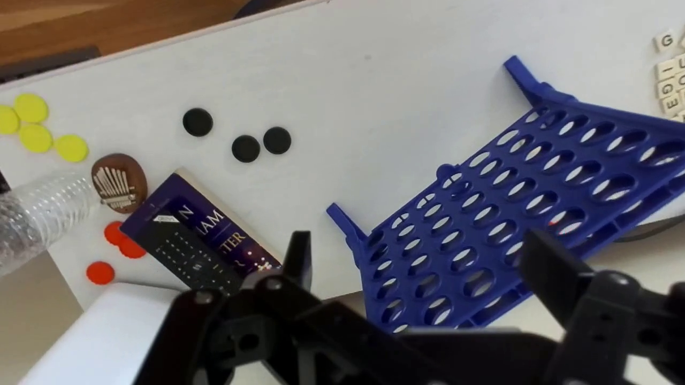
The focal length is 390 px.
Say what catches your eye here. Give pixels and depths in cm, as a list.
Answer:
- board [514, 208]: 30.2 cm
- table [374, 118]: 45.3 cm

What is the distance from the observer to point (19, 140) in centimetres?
44.0

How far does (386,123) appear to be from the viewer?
1.494 ft

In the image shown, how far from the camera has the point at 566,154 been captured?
0.314 m

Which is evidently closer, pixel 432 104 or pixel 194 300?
pixel 194 300

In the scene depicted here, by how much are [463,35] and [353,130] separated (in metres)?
0.157

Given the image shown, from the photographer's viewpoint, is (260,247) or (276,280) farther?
(260,247)

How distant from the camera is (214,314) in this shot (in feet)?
0.332

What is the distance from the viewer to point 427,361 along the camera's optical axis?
77 millimetres

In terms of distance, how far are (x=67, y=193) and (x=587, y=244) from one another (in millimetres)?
476

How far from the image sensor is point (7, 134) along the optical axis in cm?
43.7

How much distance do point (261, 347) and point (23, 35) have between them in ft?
4.233

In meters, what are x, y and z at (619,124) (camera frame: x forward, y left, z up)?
(0.290, -0.202, 0.052)

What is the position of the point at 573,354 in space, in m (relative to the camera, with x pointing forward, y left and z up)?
(0.079, -0.046, -0.032)

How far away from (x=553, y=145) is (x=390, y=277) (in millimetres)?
179

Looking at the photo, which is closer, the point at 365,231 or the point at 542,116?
the point at 542,116

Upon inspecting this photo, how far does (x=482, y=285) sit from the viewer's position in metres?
0.271

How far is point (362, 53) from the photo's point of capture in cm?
42.8
